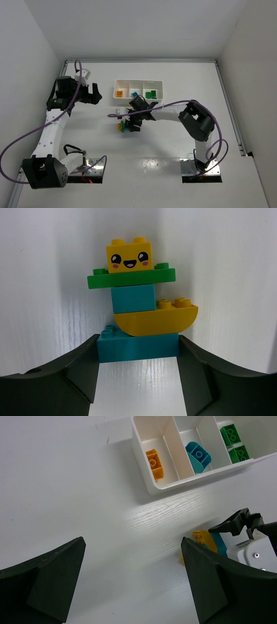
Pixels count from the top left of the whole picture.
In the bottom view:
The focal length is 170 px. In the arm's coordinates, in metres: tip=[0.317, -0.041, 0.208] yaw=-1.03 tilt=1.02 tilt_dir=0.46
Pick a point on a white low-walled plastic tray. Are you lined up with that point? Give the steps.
White low-walled plastic tray: at (190, 480)
Spot straight below the gripper: (123, 543)
Offset right in the image ≈ 0.110 m
Offset up in the image ≈ 0.104 m
Image right, in the arm's axes = (cos(yaw), sin(yaw)) = (cos(-1.03), sin(-1.03)) = (0.515, -0.857)
Image up, in the arm's axes = (-sin(yaw), cos(yaw)) = (0.857, 0.515)
Move = offset right · image right + offset up · image up = 0.110 · (0.515, -0.857) + 0.104 · (0.857, 0.515) = (0.146, -0.041) m
Goal = tip + move = (0.317, -0.041) + (0.146, -0.041) = (0.463, -0.082) m
Distance to move = √(0.146² + (-0.041)²) = 0.152 m
Lined up (within 0.02 m)? 0.152 ≥ 0.02, so no
